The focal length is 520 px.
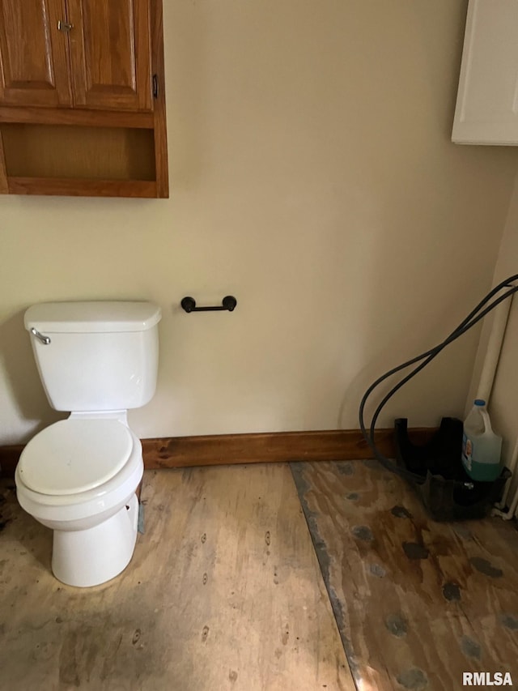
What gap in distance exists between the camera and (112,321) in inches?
70.0

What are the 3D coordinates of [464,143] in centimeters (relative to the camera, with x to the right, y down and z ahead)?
(71, -70, 181)

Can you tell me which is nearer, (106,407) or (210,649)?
(210,649)

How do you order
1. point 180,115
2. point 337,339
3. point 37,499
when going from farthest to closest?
point 337,339 > point 180,115 > point 37,499

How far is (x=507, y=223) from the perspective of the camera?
79.7 inches

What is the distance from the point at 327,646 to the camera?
1.50 metres

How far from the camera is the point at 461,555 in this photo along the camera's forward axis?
1839mm

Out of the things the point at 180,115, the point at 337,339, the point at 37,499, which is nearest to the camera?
the point at 37,499

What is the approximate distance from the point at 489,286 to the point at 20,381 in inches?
75.2

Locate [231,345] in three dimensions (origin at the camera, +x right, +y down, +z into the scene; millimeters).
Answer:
(-109, 0, 2098)

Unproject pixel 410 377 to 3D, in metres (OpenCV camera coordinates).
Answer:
(0.63, 0.13, 2.17)

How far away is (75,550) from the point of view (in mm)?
1634

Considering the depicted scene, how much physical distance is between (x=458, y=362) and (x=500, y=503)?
592 mm

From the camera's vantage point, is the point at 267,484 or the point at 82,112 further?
the point at 267,484

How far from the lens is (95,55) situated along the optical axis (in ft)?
4.90

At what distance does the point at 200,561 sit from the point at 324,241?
124cm

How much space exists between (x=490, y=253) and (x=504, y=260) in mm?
63

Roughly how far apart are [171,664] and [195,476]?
0.82 metres

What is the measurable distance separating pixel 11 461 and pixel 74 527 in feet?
2.49

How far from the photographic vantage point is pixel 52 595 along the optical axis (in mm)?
1650

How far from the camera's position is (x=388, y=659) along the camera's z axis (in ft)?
4.83

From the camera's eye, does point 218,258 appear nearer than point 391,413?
Yes

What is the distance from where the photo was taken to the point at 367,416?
7.58ft
